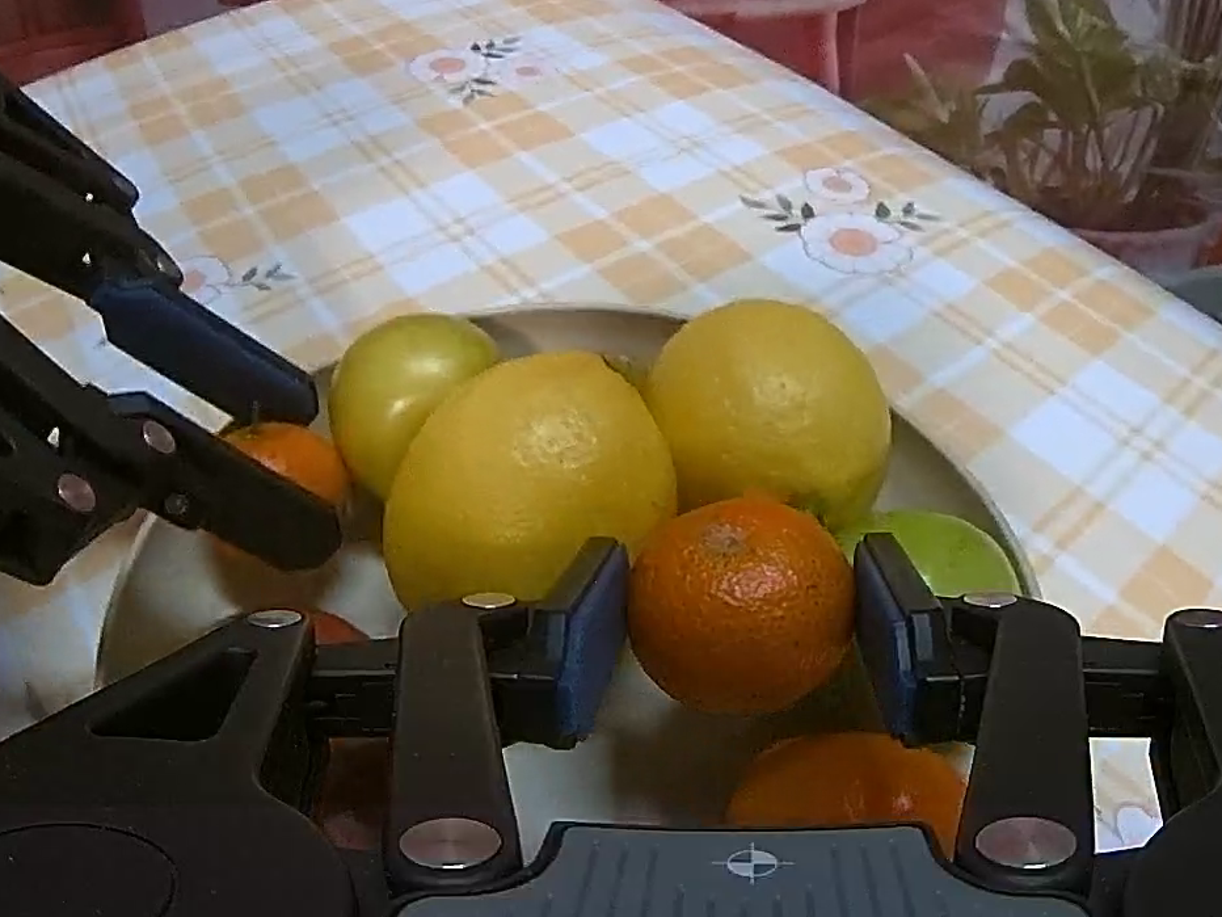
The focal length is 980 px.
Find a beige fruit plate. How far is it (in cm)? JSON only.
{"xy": [657, 762], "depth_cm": 18.3}
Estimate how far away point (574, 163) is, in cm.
36.8
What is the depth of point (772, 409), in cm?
19.5
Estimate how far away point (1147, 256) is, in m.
0.855
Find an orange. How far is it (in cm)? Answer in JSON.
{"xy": [737, 609], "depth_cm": 13.0}
